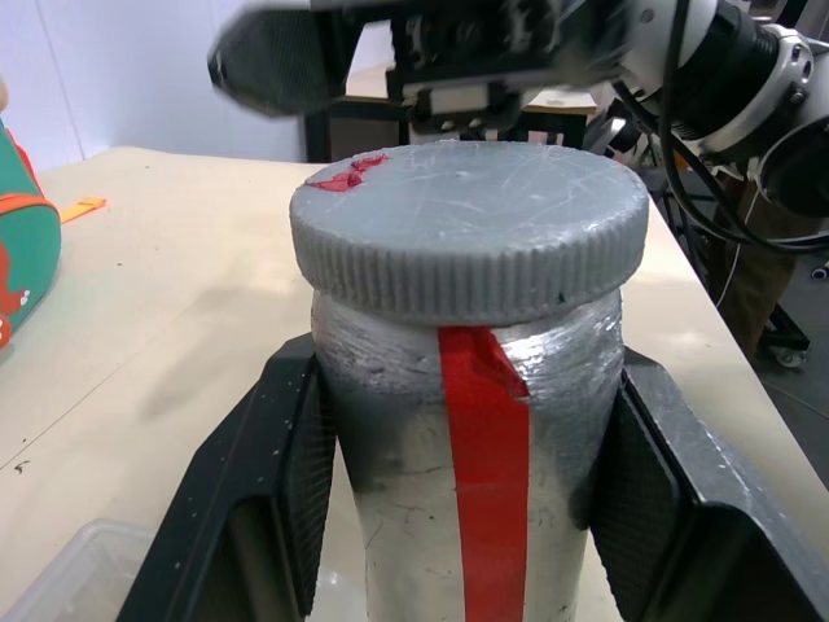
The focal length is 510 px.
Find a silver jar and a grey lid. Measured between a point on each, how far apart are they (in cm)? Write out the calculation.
Silver jar: pixel (516, 240), depth ≈ 5.7 cm
Grey lid: pixel (490, 233), depth ≈ 5.9 cm
Gap in the image plane ≈ 0.3 cm
Depth gap = 5.9 − 5.7 = 0.2 cm
Total distance = √(gap in the image plane² + depth gap²) = √(0.3² + 0.2²) = 0.4 cm
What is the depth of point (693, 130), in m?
0.257
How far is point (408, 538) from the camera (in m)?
0.075
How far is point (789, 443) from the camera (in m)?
0.290
